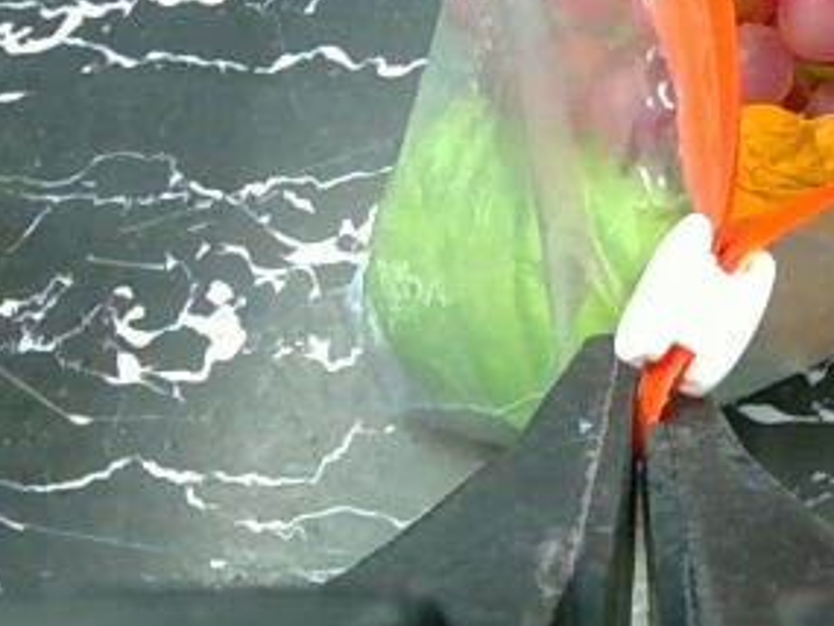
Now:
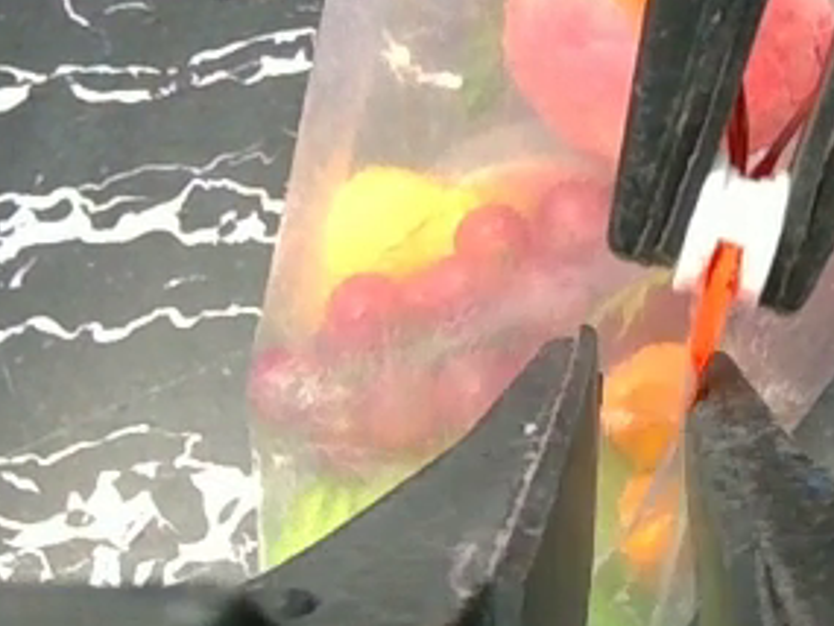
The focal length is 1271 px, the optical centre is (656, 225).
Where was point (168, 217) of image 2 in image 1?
out of view
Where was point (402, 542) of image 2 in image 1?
on the gripper
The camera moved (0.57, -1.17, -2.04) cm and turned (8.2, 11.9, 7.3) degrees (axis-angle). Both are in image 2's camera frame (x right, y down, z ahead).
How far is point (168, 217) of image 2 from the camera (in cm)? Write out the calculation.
In image 1: out of view, so can't triangulate
Depth ≈ 41.3 cm
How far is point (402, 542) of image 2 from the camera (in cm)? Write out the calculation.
In image 1: it moves with the camera, so can't triangulate
Depth ≈ 8.9 cm
